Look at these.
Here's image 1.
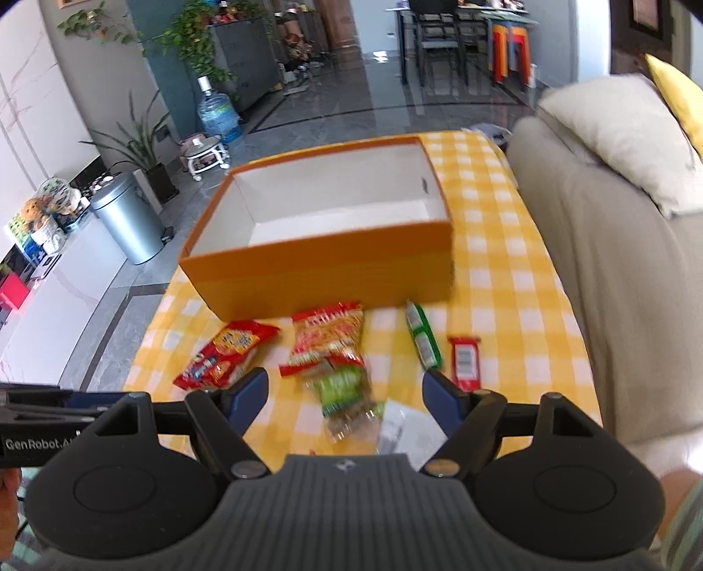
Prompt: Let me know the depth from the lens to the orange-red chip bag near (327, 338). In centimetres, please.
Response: roughly 31.8 cm

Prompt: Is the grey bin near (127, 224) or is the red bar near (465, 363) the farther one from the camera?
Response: the grey bin

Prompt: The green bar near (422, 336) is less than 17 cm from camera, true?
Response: no

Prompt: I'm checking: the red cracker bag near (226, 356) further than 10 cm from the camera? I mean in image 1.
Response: yes

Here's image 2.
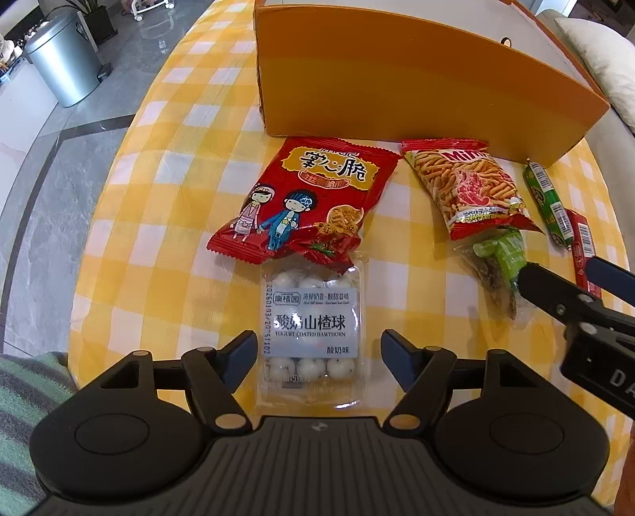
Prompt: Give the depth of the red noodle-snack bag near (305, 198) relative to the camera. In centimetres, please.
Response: roughly 16.9 cm

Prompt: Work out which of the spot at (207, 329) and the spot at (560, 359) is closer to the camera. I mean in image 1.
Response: the spot at (560, 359)

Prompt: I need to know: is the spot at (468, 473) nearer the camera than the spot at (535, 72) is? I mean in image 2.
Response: yes

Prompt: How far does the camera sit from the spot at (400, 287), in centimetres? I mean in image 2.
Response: roughly 18.9 cm

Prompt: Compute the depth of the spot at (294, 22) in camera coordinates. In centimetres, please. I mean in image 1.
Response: roughly 373.2 cm

